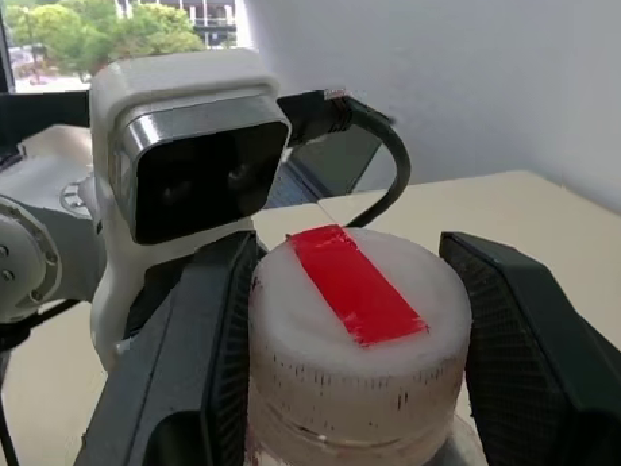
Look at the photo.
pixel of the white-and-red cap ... (361, 342)
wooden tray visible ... NO.
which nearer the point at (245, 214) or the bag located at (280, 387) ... Not in view.
